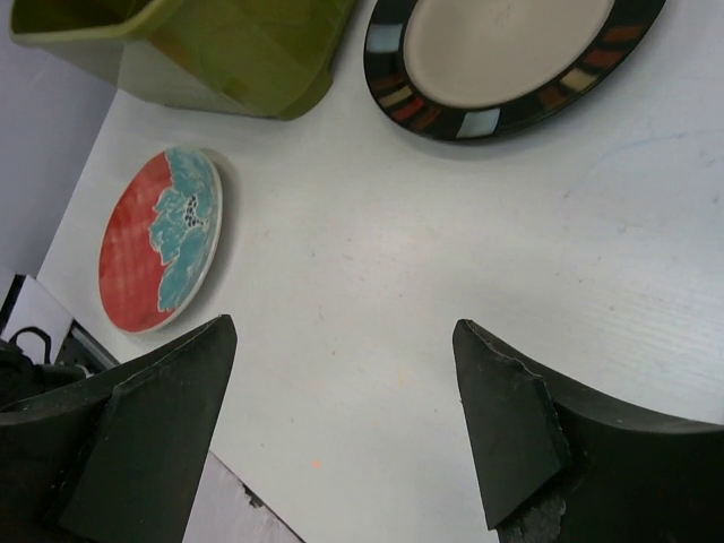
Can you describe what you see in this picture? Two patterned dishes and a green container sit on a white surface, with dark gripper fingers open in the foreground.
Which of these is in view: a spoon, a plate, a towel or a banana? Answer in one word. Plate
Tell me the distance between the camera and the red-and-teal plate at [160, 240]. Roughly 50.7 cm.
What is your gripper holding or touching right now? My gripper isn't holding anything; its fingers are open and empty.
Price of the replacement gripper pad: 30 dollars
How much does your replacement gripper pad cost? 30 dollars
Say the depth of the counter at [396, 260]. Depth: 34.2 cm.
